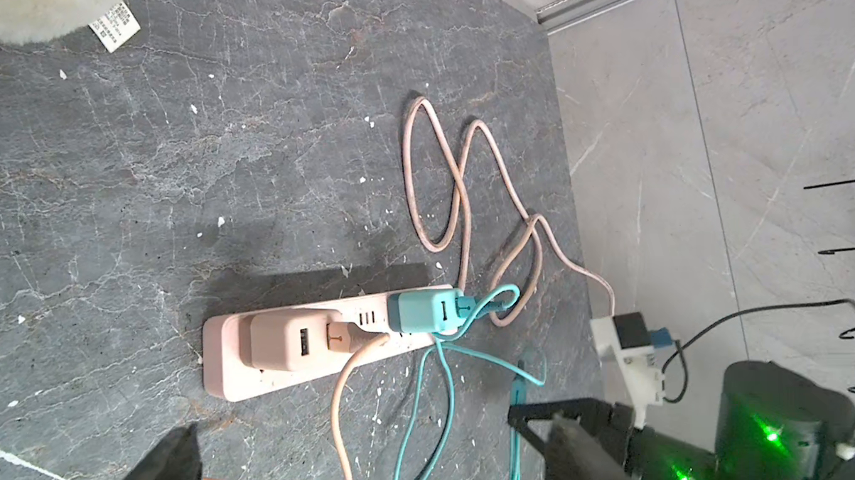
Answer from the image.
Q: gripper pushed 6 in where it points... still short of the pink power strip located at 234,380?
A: No
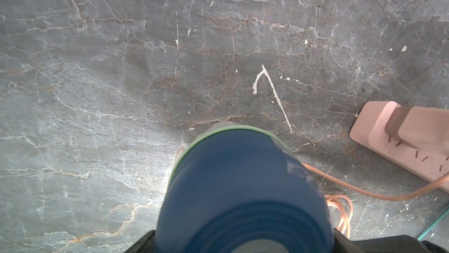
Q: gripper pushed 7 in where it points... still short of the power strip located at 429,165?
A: No
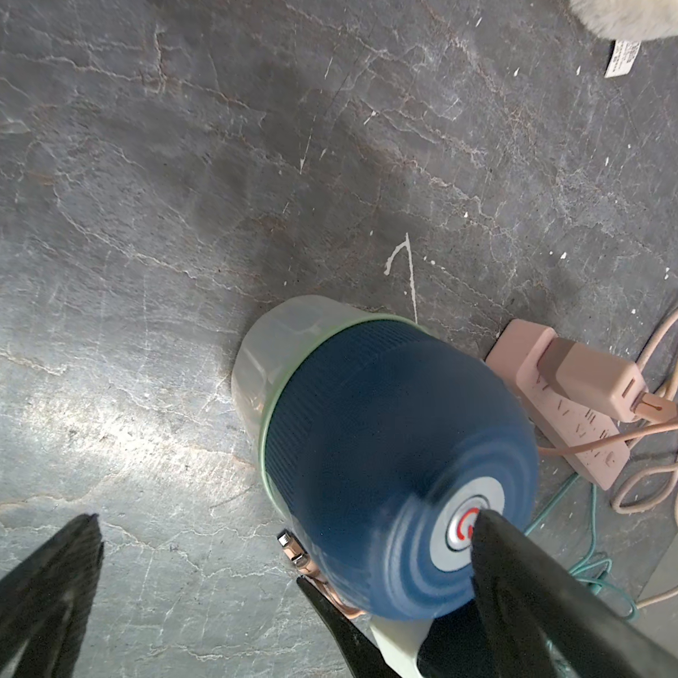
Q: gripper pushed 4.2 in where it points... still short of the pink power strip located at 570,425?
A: Yes
